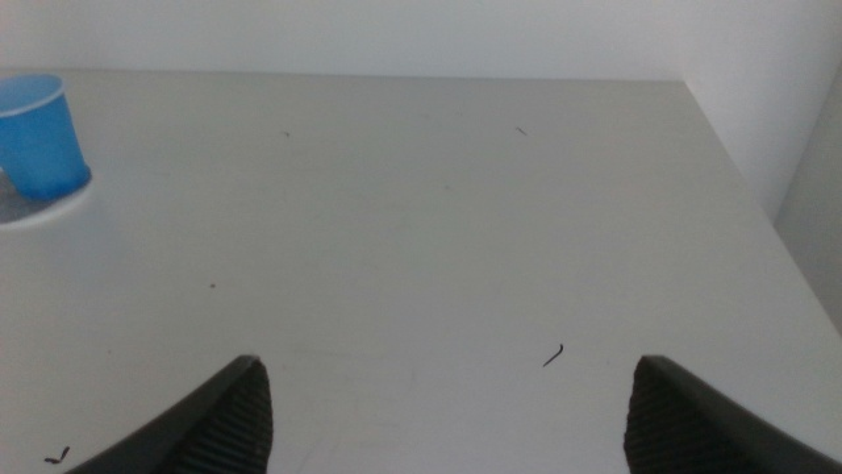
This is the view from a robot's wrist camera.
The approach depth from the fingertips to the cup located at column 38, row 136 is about thirty-one centimetres.
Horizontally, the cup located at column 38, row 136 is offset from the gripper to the left.
